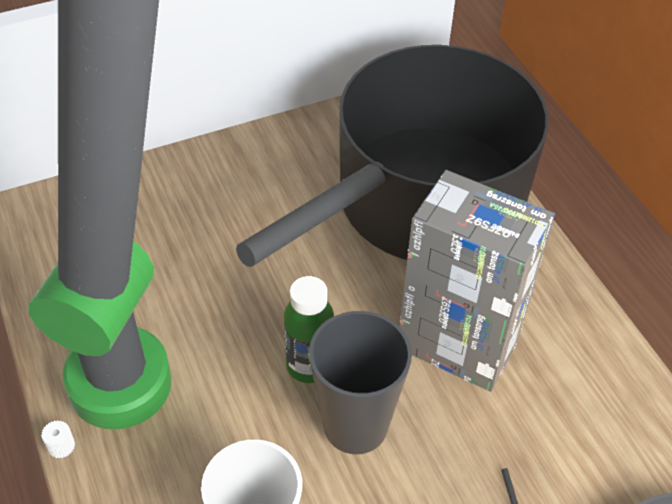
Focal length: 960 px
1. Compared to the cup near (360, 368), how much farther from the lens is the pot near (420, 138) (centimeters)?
23.9 centimetres
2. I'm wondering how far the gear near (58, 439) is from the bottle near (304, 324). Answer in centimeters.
22.5 centimetres
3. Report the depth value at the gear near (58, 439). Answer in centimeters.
79.4 centimetres
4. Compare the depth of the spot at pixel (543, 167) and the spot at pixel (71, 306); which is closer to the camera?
the spot at pixel (71, 306)
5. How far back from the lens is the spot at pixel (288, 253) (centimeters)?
95.5 centimetres
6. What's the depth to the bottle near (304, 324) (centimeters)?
79.7 centimetres
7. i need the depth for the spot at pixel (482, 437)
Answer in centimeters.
82.9 centimetres
